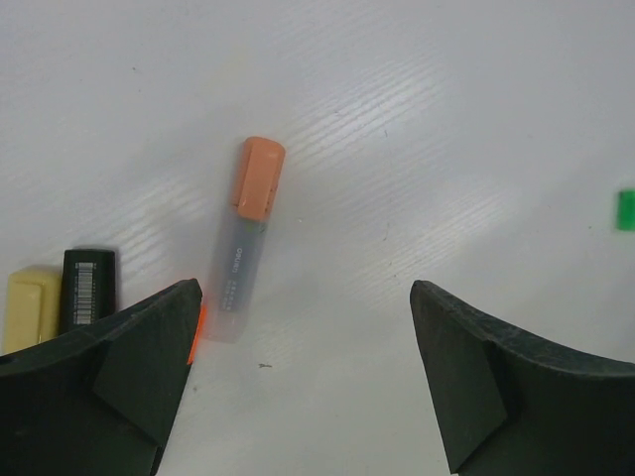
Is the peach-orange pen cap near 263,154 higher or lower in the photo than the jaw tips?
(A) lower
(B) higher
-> (B)
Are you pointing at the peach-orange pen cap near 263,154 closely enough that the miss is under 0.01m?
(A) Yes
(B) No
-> (B)
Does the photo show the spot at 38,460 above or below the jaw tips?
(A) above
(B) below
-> (B)
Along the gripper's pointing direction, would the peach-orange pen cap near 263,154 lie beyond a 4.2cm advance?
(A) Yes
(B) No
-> (A)
